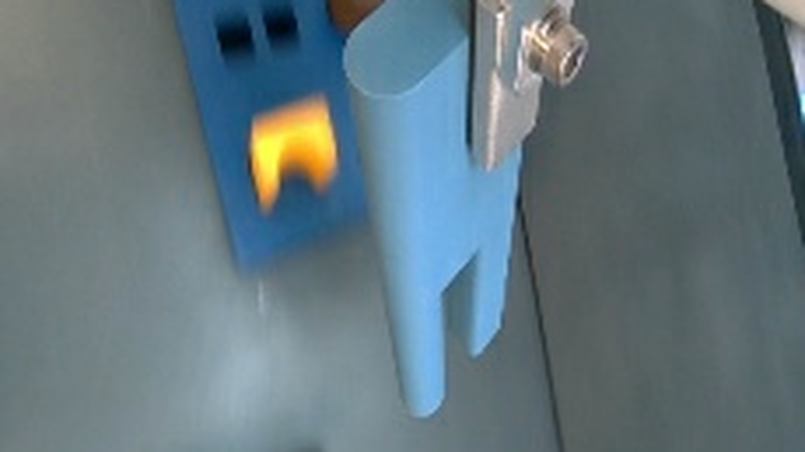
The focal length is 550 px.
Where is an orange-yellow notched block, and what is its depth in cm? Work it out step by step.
Location: (295, 138)
Edge pixels: (255, 166), (335, 139)
Size in pixels = √((335 - 255)² + (166 - 139)²) = 84 px
Real size ≈ 5.0 cm
Depth = focal length × real size / size in pixels = 550 × 5.0 / 84 = 32.7 cm
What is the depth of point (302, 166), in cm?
38.2
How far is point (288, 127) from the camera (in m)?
0.338
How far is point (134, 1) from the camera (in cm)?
40.6
